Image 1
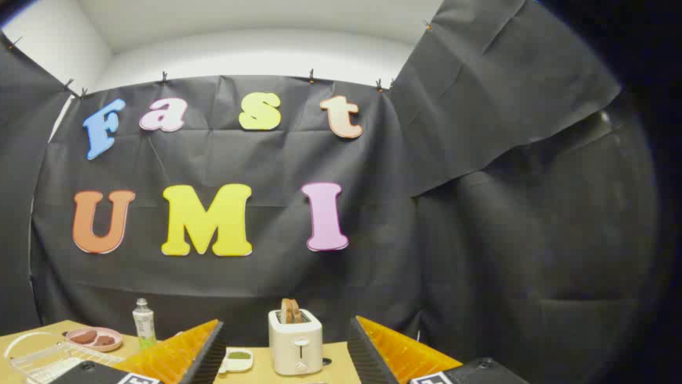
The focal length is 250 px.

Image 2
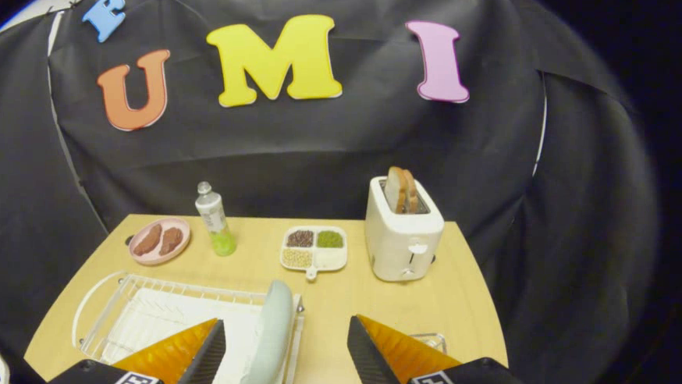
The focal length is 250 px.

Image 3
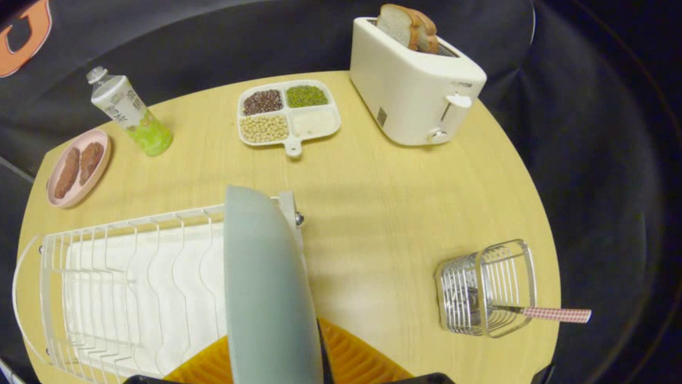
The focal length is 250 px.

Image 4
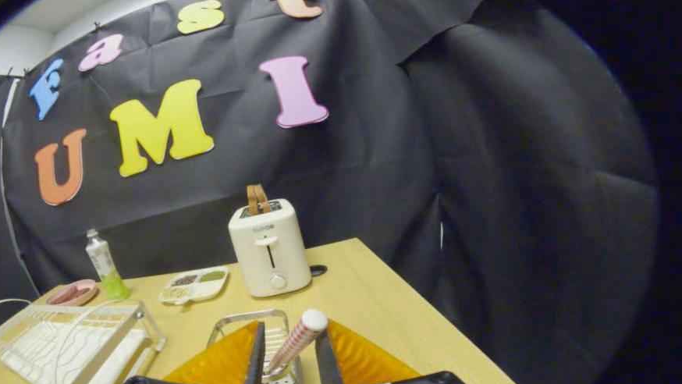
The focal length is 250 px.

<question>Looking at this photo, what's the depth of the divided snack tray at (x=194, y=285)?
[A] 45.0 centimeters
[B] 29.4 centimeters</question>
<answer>A</answer>
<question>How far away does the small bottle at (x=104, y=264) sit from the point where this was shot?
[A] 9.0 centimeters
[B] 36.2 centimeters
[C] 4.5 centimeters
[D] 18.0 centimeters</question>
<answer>B</answer>
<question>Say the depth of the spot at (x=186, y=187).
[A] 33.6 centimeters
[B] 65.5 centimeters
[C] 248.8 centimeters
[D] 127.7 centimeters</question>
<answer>B</answer>
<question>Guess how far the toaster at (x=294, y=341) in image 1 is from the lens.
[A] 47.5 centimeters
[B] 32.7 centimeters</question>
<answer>A</answer>
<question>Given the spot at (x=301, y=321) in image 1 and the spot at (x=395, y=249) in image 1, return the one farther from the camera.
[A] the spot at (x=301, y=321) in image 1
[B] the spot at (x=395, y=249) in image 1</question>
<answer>B</answer>
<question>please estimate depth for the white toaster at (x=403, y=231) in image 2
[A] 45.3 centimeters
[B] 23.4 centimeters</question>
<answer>A</answer>
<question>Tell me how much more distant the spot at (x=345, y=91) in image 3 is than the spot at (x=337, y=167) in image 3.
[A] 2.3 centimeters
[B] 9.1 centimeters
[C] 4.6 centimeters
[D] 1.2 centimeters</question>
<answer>B</answer>
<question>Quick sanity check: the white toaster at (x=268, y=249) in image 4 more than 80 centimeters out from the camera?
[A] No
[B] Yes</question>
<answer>A</answer>
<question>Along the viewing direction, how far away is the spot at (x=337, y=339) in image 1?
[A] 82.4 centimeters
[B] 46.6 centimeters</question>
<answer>A</answer>
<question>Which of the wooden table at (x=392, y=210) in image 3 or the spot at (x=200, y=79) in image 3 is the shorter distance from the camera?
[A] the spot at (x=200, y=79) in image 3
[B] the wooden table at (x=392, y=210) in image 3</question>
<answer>B</answer>
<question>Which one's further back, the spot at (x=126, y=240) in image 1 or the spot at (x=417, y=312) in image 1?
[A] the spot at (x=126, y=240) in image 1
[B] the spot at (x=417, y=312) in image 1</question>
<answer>B</answer>
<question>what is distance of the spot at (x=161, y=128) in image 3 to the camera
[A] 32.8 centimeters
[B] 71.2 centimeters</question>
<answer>A</answer>
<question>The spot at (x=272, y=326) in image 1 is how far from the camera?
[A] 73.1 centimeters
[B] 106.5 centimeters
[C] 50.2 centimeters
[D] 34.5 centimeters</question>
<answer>C</answer>
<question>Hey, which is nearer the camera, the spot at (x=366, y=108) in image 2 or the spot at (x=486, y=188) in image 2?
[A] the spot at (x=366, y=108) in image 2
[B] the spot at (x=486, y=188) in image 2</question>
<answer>A</answer>
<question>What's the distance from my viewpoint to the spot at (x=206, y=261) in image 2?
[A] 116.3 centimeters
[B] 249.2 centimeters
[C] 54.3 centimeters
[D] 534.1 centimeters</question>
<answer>C</answer>
